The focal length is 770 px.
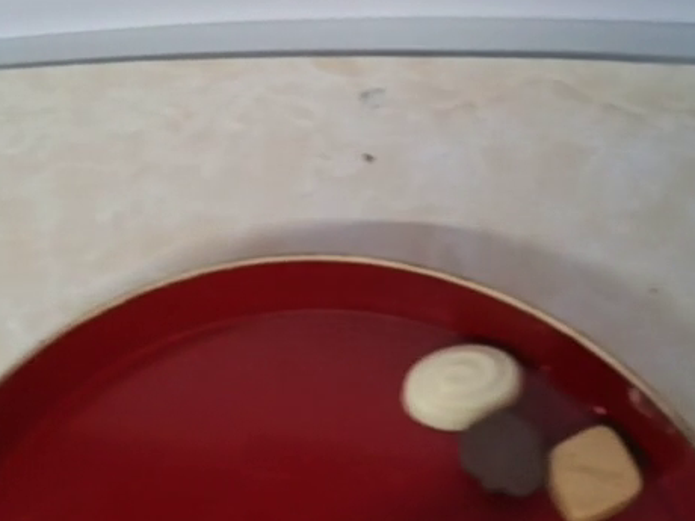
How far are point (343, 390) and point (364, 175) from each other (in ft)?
0.289

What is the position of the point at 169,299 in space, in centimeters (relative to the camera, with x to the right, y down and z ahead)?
(-6.3, 1.4, 26.9)

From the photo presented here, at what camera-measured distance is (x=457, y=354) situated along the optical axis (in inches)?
9.69

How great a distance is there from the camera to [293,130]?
31.9 cm

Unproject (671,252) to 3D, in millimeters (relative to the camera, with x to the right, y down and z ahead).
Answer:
(116, -3, 265)

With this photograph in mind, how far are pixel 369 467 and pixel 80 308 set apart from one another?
0.438 ft

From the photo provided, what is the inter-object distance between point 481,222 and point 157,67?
0.568 ft

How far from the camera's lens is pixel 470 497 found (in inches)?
9.32

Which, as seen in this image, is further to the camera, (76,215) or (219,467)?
(76,215)

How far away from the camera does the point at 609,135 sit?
0.292 meters

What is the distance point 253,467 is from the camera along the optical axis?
25.4cm

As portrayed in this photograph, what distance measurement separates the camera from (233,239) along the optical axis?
0.983 ft

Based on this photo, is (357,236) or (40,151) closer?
(357,236)

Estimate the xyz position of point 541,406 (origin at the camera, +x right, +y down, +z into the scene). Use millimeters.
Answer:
(62, 47, 241)

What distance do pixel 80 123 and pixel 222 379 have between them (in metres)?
0.152

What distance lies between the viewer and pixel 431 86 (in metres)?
0.317

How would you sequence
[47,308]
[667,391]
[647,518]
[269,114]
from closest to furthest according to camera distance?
[647,518] → [667,391] → [47,308] → [269,114]

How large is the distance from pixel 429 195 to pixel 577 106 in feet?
0.236

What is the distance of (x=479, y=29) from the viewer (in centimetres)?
32.9

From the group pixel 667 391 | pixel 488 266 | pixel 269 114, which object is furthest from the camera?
pixel 269 114

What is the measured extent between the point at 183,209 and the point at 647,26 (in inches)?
8.40

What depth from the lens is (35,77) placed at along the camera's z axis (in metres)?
0.367

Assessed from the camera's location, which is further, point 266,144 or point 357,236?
point 266,144
